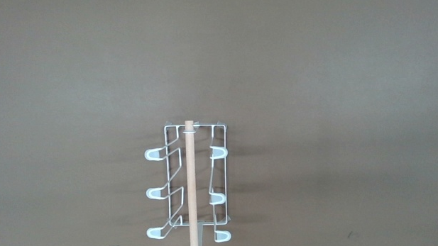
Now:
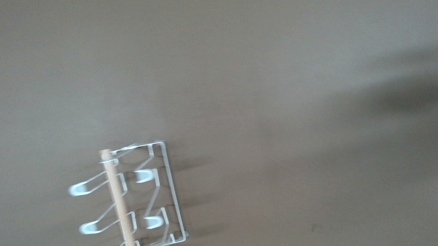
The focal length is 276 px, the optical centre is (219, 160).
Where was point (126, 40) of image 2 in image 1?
[210, 21]
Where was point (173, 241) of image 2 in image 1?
[215, 222]
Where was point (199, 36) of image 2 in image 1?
[279, 30]
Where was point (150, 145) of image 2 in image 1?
[212, 126]
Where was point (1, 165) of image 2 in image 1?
[67, 120]
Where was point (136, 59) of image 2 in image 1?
[216, 41]
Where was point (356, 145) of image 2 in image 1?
[407, 163]
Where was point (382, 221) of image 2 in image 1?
[418, 241]
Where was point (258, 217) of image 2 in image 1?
[300, 214]
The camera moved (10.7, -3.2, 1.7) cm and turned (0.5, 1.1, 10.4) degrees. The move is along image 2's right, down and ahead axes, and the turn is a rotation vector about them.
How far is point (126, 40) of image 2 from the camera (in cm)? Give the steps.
In image 1: (210, 21)
Lens distortion: small
Corrected for the turn = (210, 21) rotated by (-0.5, -1.1, -10.4) degrees = (180, 28)
Disparity in x = 180 - 126 = 54 px
Pixels from centre = 180 - 219 = -39 px
Depth = (focal length * move right - pixels from centre * move ahead) / disparity = (276 * 10.7 - (-39) * 1.7) / 54 = (2953.2 - (-66.3)) / 54 = 3019.5 / 54 = 55.9 cm
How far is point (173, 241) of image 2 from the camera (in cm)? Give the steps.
In image 1: (215, 222)
Lens distortion: small
Corrected for the turn = (215, 222) rotated by (-0.5, -1.1, -10.4) degrees = (221, 225)
Disparity in x = 221 - 173 = 48 px
Pixels from centre = 221 - 219 = 2 px
Depth = (focal length * move right - pixels from centre * move ahead) / disparity = (276 * 10.7 - 2 * 1.7) / 48 = (2953.2 - 3.4) / 48 = 2949.8 / 48 = 61.5 cm
